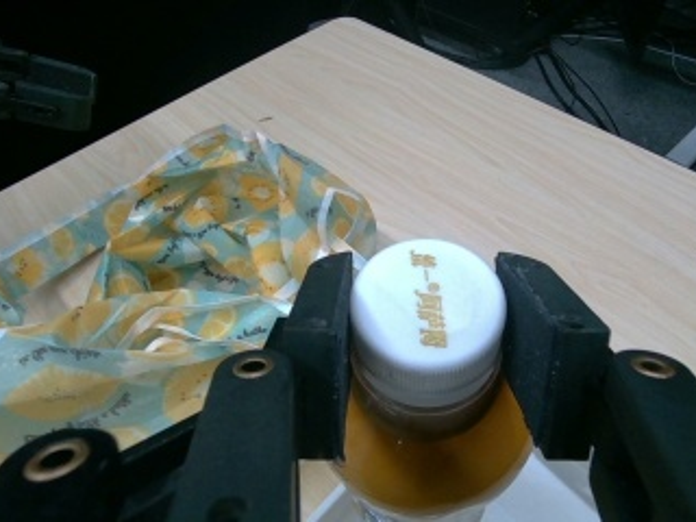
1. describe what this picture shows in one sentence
a black gripper is around a capped bottle of amber liquid at a light wood table, with a crumpled plastic bag with a yellow fruit pattern lying beside it.
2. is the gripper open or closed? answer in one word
closed
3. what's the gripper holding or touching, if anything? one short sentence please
it's gripping a bottle of amber-brown liquid near its white cap.
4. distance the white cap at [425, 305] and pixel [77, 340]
roughly 22.1 cm
